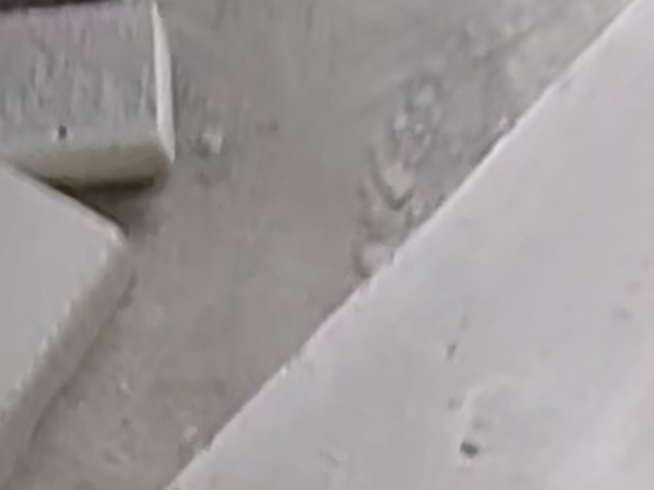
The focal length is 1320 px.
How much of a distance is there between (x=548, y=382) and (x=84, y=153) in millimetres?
305

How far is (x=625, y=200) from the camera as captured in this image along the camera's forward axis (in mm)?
718

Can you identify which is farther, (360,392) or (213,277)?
(213,277)

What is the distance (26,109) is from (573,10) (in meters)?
0.369

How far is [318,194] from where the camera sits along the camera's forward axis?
0.850 metres

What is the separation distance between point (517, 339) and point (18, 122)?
0.326 m

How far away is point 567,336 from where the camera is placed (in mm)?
699

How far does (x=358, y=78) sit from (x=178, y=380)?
23.0cm

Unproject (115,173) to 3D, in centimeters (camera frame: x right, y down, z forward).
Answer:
(-12.9, -4.4, 80.1)

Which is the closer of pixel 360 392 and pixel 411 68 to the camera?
pixel 360 392

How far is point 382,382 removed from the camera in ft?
2.289

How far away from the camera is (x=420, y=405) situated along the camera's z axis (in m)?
0.695

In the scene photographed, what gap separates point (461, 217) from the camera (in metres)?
0.730

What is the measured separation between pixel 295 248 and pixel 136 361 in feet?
0.399

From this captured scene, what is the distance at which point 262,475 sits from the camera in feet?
2.241

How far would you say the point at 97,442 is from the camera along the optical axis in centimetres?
80.4

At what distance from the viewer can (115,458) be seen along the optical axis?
0.804 metres

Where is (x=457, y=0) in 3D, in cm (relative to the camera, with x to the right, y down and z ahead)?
(8.8, -16.4, 88.3)

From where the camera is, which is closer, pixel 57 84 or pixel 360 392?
pixel 360 392

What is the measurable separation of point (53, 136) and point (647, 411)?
0.378m

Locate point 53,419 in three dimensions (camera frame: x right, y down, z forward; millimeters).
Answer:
(-167, 106, 806)
